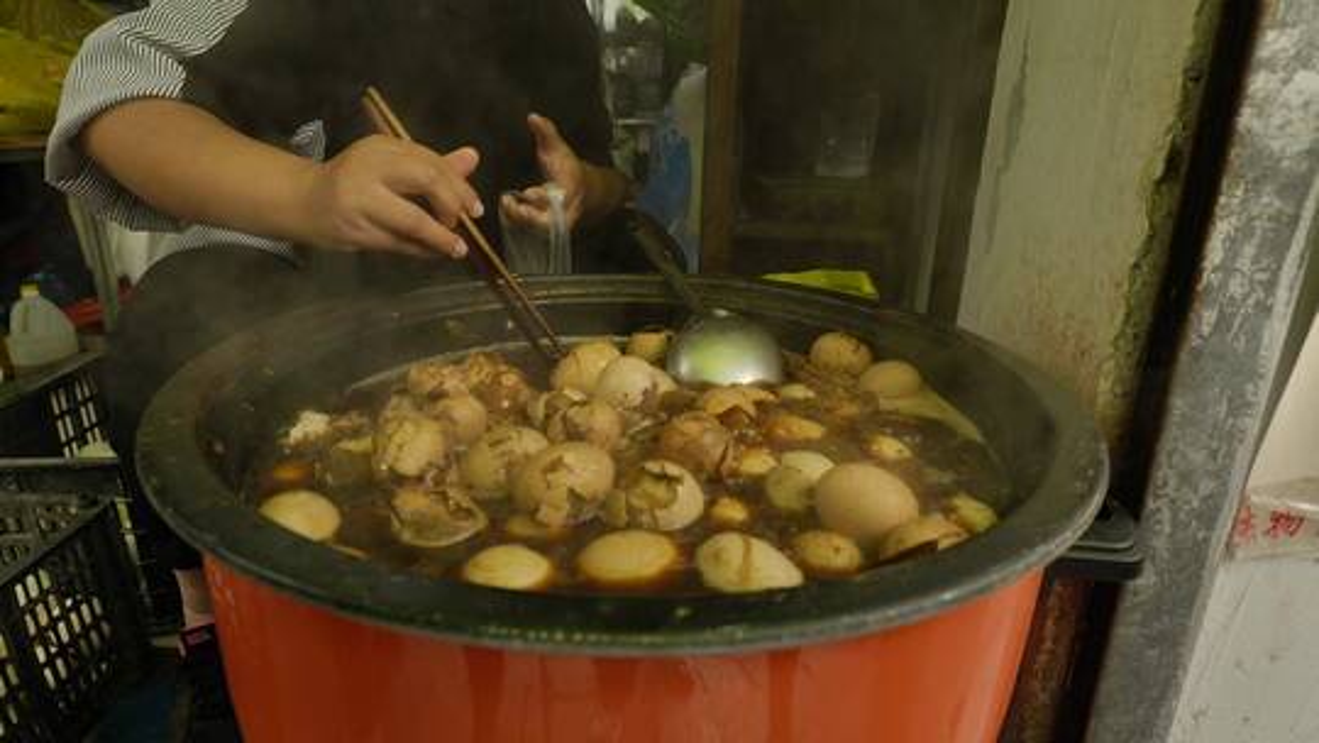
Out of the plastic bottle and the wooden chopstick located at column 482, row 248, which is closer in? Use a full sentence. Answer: Checking the plastic bottle against the wooden chopstick located at column 482, row 248, the one with less depth is the wooden chopstick.
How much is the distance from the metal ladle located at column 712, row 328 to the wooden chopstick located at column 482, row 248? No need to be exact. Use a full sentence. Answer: The distance separating the metal ladle located at column 712, row 328 and the wooden chopstick located at column 482, row 248 is roughly 167 millimetres.
